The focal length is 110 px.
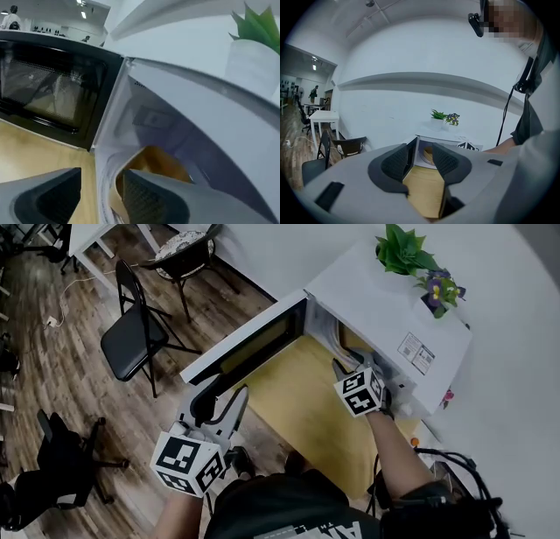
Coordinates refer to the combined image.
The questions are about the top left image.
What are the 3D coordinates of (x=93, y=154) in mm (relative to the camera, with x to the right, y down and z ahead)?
(-124, 120, 283)

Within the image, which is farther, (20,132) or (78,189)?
(20,132)

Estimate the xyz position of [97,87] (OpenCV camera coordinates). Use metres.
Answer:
(-0.084, -0.050, 0.213)

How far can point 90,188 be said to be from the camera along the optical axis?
0.693 feet

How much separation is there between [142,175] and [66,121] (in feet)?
0.804

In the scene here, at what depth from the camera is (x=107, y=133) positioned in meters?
0.264

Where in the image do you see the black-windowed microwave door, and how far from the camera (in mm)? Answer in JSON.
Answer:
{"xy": [45, 93], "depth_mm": 195}

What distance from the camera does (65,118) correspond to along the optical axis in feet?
0.769

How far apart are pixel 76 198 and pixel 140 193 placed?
0.057 m

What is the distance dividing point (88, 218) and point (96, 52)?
33.1cm

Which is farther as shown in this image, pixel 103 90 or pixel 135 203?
pixel 103 90

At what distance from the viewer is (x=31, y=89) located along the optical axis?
0.588 feet

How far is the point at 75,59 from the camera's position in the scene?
173 millimetres

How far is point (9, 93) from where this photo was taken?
0.522 feet

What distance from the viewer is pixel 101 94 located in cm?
22.2

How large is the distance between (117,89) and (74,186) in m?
0.187

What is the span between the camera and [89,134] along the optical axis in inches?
10.22
